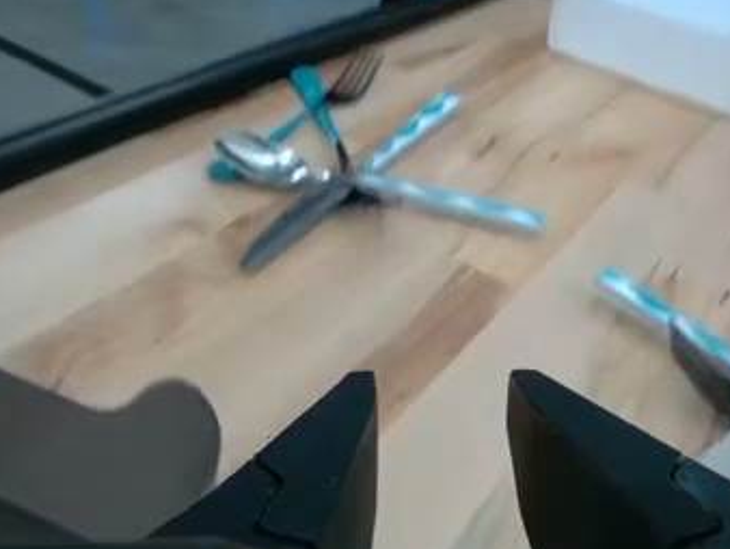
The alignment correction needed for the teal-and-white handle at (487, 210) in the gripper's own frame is 4.5 cm to the right and 3.6 cm down.
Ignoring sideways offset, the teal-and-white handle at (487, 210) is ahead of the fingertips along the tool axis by 26.4 cm.
